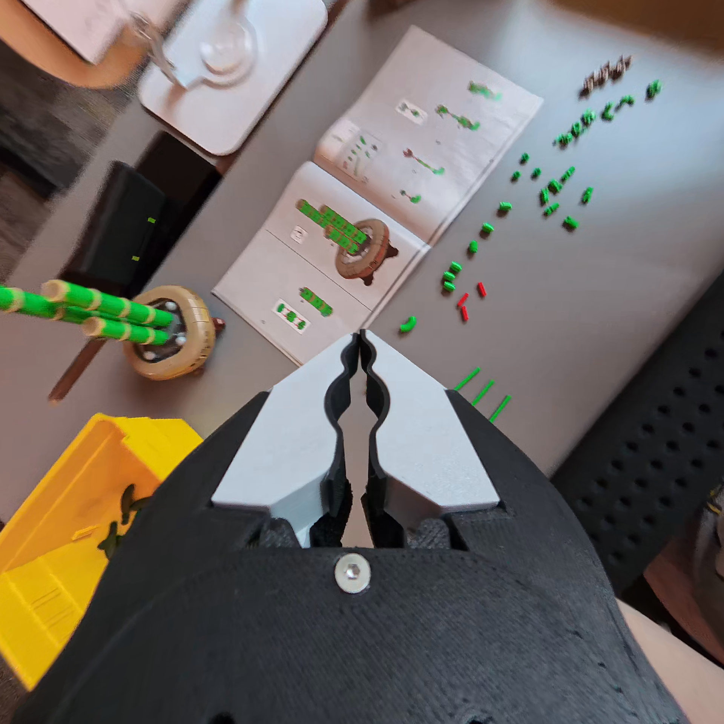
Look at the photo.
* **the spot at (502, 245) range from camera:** 32.4 cm
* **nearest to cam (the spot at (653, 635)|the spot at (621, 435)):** the spot at (653, 635)
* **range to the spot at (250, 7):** 37.7 cm
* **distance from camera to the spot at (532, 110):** 32.7 cm
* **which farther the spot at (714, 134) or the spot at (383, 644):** the spot at (714, 134)
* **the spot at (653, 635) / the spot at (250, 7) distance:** 73.1 cm
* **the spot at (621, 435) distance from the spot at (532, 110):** 34.6 cm
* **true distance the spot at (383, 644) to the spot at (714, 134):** 50.4 cm
